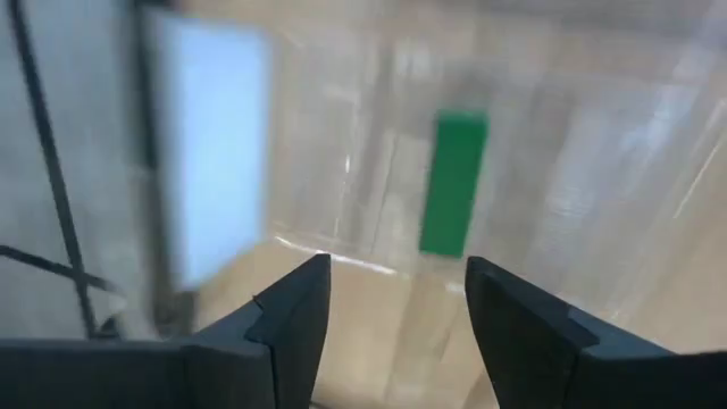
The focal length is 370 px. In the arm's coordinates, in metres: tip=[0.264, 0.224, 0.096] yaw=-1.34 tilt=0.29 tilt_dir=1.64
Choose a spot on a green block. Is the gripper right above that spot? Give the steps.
Green block: pixel (460, 125)
Spot straight below the gripper: (438, 189)
Gap right in the picture ≈ 0.009 m
Gap up in the picture ≈ 0.035 m
Picture right, in the arm's axes = (cos(yaw), sin(yaw)) = (cos(-1.34), sin(-1.34)) = (0.229, -0.973)
Picture up, in the arm's axes = (-sin(yaw), cos(yaw)) = (0.973, 0.229)
Move = gap right × picture right + gap up × picture up = 0.009 × (0.229, -0.973) + 0.035 × (0.973, 0.229) = (0.036, -0.001) m
Goal = tip + move = (0.264, 0.224) + (0.036, -0.001) = (0.300, 0.223) m
Distance to move = √(0.036² + (-0.001)²) = 0.036 m
Lined up (within 0.02 m)? 0.036 ≥ 0.02, so no
